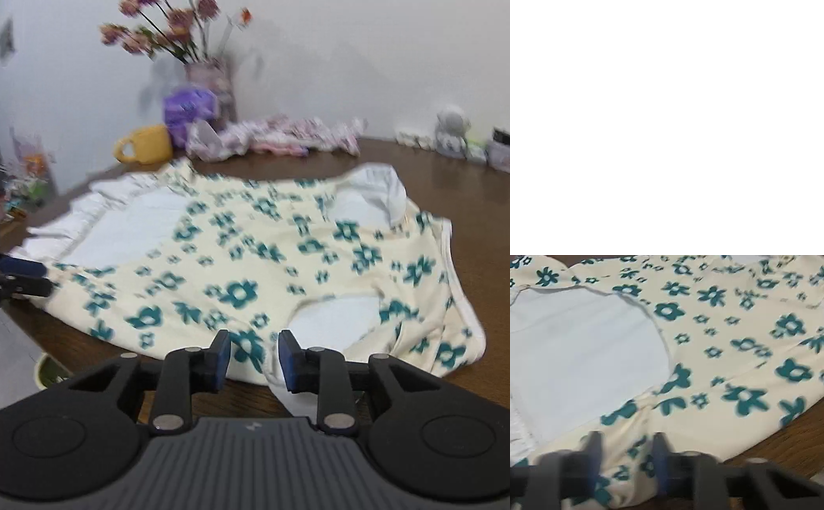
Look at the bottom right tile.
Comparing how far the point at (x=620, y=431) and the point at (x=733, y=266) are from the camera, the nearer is the point at (x=620, y=431).
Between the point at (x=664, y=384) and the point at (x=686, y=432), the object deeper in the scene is the point at (x=664, y=384).
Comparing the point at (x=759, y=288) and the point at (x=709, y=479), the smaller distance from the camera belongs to the point at (x=709, y=479).
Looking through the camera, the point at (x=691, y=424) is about 19.3 centimeters away.
